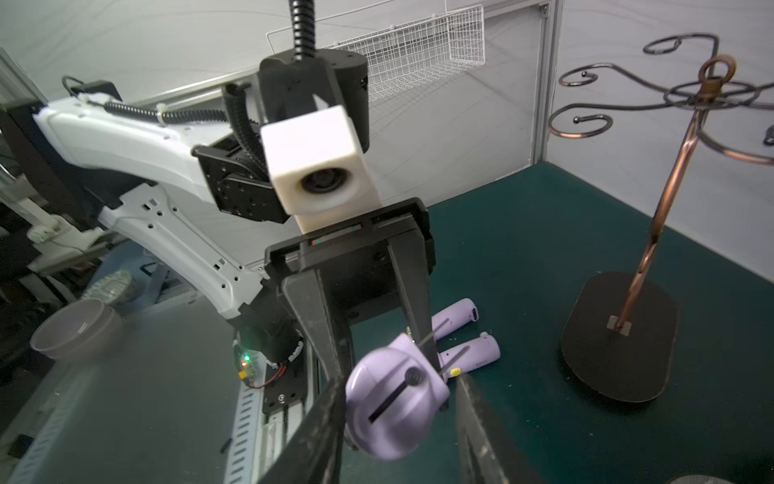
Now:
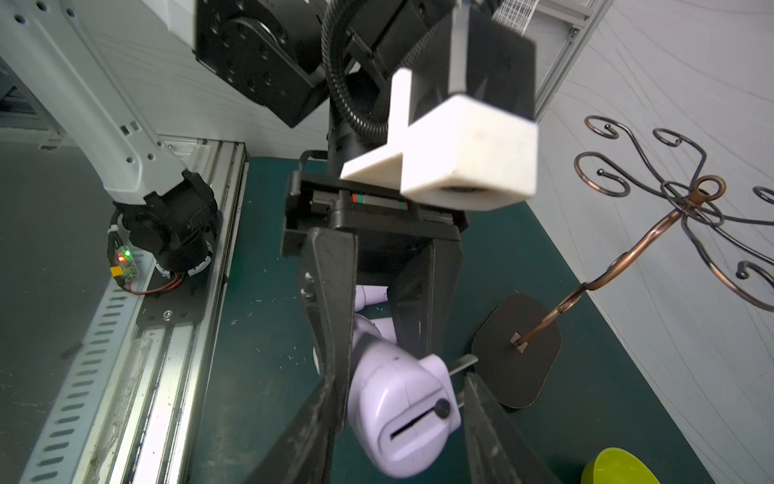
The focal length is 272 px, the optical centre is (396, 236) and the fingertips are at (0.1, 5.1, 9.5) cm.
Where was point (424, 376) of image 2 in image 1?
[387, 353]
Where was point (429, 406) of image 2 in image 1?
[400, 380]
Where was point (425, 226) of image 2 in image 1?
[379, 232]
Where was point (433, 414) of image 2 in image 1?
[408, 386]
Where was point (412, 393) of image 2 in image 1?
[375, 371]
